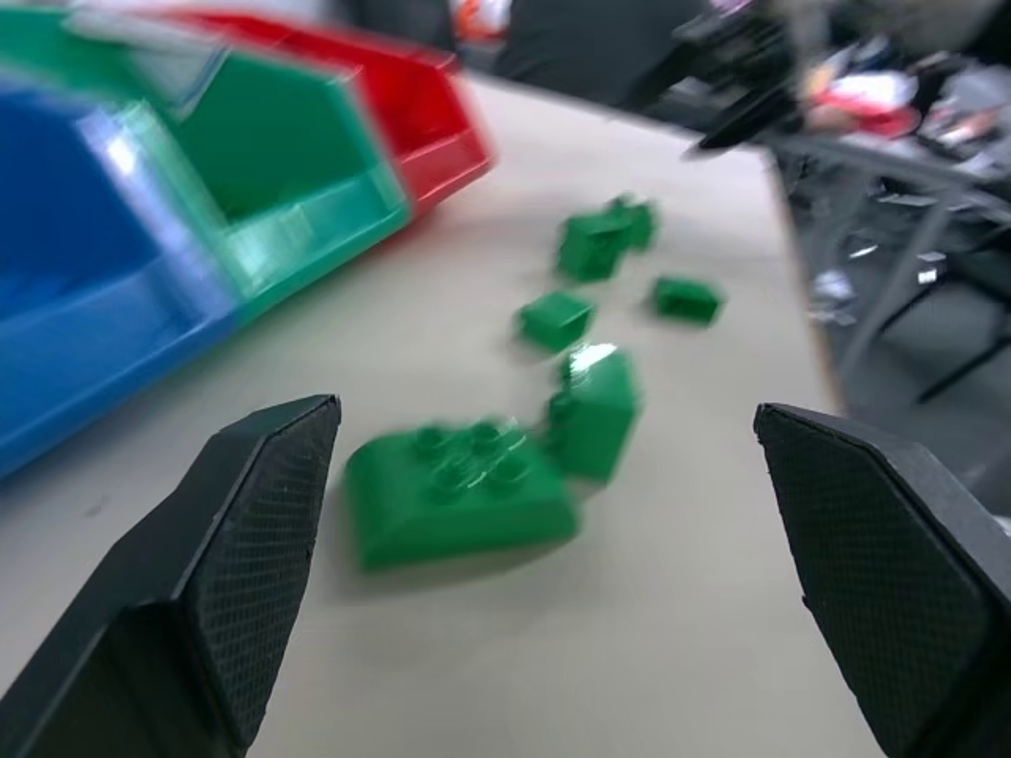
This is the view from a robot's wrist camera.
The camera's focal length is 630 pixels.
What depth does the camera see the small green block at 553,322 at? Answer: I'd say 10.1in.
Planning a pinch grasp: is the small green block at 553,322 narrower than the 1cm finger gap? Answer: no
